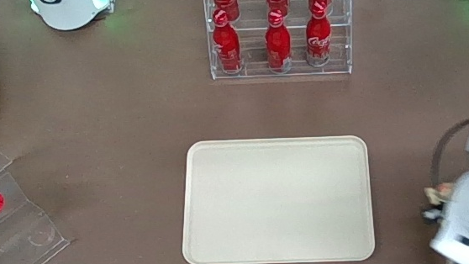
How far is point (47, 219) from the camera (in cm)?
112.5
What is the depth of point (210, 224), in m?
1.10
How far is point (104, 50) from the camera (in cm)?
128.0
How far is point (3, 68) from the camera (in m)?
1.27
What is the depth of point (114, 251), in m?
1.09
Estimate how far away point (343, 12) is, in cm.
126.4
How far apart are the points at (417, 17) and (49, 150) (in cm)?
87.1
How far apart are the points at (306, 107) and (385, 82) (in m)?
0.18
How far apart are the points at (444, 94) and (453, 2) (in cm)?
24.4
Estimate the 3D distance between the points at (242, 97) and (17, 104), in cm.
50.4
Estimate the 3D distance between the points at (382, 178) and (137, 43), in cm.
63.9
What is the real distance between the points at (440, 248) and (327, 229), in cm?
38.8
